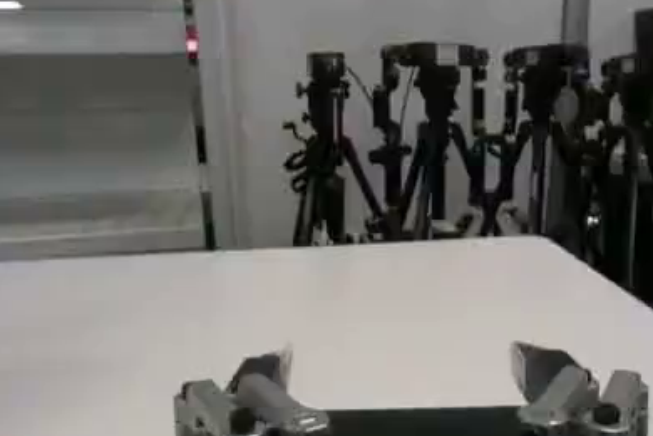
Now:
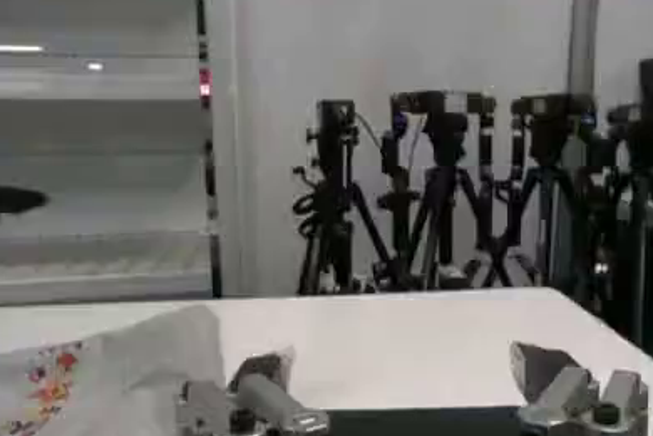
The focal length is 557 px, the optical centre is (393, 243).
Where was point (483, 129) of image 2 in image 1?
[475, 82]
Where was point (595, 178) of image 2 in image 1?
[588, 131]
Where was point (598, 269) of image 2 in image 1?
[590, 221]
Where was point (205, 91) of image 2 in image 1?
[192, 47]
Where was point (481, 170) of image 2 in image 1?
[473, 124]
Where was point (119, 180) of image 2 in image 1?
[108, 138]
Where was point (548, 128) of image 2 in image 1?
[540, 80]
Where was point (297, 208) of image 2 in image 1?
[288, 165]
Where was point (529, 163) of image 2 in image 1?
[522, 116]
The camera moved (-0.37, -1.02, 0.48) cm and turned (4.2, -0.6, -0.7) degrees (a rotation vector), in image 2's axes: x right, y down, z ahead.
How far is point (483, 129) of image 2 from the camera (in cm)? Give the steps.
Same point in image 1: (475, 82)
Lens distortion: small
Without the rotation = (475, 82) rotated by (-4.2, 0.6, 0.7) degrees = (481, 126)
Parallax in y = 126 − 129 = -3 px, too small to triangulate
Depth by eye ≈ 140.1 cm
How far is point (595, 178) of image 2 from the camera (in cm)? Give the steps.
Same point in image 1: (588, 131)
Lens distortion: small
Without the rotation = (588, 131) rotated by (-4.2, 0.6, 0.7) degrees = (593, 175)
Parallax in y = 175 − 178 = -3 px, too small to triangulate
Depth by eye ≈ 137.0 cm
